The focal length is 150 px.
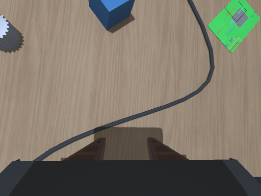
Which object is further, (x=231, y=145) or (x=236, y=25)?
(x=236, y=25)

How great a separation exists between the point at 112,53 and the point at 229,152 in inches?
7.99

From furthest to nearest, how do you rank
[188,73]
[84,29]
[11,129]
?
[188,73] > [84,29] > [11,129]

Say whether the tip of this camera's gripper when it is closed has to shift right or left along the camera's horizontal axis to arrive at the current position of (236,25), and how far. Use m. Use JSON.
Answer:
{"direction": "right", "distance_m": 0.163}

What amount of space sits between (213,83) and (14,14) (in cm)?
25.6

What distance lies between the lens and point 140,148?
0.181m

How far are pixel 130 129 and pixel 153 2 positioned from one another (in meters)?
0.169

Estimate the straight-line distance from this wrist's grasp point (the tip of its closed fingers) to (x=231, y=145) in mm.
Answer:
170

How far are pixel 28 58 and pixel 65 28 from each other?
53 millimetres

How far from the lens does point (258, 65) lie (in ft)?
0.762

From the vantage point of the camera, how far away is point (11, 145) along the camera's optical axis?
0.153 meters

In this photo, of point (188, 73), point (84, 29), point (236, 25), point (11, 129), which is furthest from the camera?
point (236, 25)

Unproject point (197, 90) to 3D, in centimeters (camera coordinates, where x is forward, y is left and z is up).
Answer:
(20.0, -8.9, 1.0)

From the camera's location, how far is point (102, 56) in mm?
182

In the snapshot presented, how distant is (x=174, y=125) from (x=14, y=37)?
0.201 m

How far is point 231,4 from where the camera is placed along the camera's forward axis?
0.231m

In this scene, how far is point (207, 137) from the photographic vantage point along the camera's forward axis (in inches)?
7.95

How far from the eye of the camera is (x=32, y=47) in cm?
16.6

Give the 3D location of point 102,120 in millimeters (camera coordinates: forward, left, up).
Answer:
(175, 32, -25)

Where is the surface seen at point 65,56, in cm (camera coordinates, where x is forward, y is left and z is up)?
(17.3, 7.3, 4.7)

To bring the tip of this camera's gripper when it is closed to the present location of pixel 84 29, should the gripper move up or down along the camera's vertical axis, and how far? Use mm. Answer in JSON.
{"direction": "up", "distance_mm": 114}

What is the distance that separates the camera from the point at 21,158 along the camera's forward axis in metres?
0.154

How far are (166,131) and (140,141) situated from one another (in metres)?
0.035

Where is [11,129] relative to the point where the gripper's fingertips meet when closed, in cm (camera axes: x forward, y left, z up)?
(3.6, 11.8, 0.2)

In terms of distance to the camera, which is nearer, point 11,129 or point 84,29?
point 11,129

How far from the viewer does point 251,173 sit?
0.694 ft
